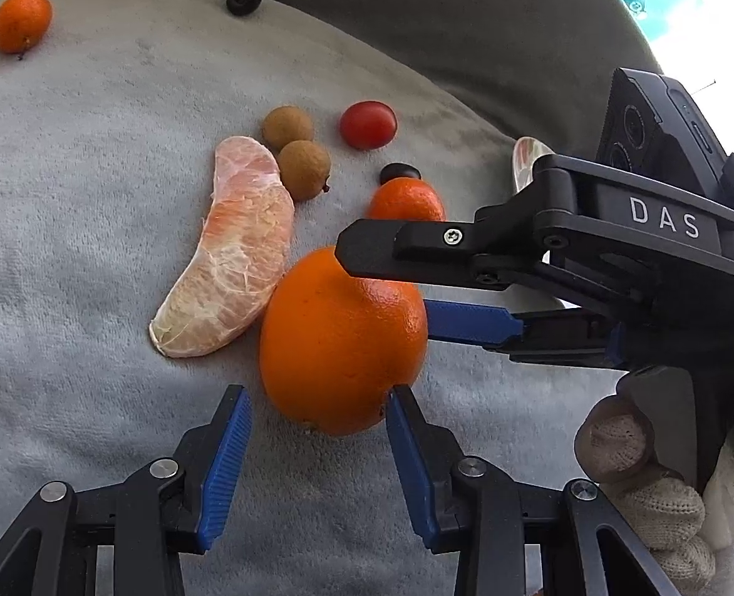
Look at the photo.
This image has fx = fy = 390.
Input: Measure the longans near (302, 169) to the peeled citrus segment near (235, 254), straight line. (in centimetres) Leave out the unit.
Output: 5.7
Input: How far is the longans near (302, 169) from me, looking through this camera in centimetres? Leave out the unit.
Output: 17.4
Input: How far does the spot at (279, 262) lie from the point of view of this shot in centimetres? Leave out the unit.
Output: 15.1
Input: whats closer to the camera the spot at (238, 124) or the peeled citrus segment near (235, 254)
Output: peeled citrus segment near (235, 254)
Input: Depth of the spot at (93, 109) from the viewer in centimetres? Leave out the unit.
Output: 13.4
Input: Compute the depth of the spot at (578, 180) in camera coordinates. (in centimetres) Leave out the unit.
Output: 7.6
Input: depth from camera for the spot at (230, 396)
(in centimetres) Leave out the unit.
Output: 10.6
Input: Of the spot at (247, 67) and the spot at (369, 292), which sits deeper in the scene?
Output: spot at (247, 67)
